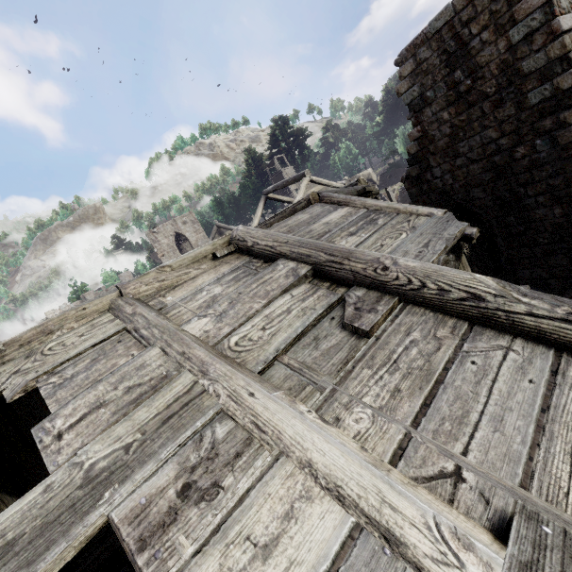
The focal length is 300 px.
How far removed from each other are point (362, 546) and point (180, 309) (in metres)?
2.95

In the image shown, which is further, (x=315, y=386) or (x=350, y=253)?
(x=350, y=253)

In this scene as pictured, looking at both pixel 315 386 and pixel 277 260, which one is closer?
pixel 315 386

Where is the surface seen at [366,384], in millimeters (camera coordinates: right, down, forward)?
(653, 800, 2479)

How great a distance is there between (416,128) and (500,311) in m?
11.0

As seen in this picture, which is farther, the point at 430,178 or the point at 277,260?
the point at 430,178

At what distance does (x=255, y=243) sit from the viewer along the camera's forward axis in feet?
15.2

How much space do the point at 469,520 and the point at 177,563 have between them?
5.25ft

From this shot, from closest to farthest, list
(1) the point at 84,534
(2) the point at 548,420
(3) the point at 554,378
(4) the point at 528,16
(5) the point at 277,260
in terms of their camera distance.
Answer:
(1) the point at 84,534
(2) the point at 548,420
(3) the point at 554,378
(5) the point at 277,260
(4) the point at 528,16

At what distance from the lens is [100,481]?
209cm

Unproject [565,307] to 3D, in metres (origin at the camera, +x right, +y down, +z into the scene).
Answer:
(2.38, 0.18, 2.63)

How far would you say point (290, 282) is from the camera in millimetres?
3752

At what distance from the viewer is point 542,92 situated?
323 inches

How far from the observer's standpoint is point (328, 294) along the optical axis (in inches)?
139

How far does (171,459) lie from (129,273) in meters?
41.1

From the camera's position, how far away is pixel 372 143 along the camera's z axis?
67.6 metres

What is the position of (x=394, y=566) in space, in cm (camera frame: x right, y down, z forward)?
(55, 142, 156)

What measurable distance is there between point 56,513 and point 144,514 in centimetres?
62

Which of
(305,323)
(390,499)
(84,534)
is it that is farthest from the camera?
(305,323)

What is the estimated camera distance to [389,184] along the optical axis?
45.3 metres

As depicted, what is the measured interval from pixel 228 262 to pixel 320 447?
10.5 feet

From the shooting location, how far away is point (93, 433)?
7.88 ft

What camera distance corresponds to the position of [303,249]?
161 inches
